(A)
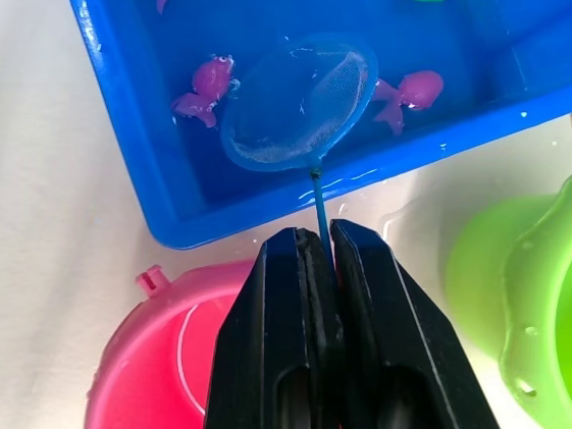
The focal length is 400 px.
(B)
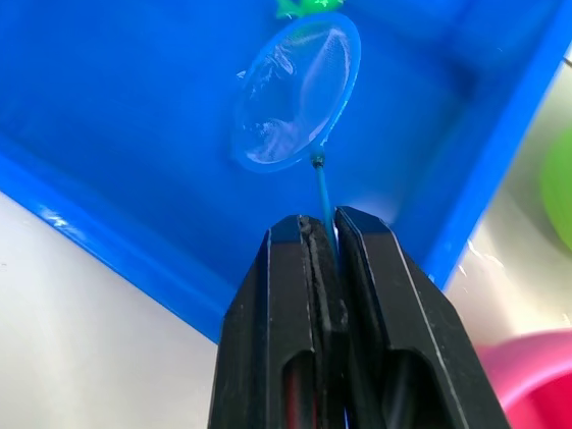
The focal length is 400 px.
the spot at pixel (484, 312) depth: 0.19m
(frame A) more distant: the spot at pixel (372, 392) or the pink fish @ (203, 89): The pink fish @ (203, 89)
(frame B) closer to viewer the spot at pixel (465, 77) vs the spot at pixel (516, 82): The spot at pixel (516, 82)
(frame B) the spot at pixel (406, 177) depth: 0.19m
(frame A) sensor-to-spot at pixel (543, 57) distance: 0.19m
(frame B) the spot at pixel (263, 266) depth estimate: 0.07m
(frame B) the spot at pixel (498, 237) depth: 0.20m
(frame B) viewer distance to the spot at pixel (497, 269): 0.19m
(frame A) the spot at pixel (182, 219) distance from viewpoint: 0.14m
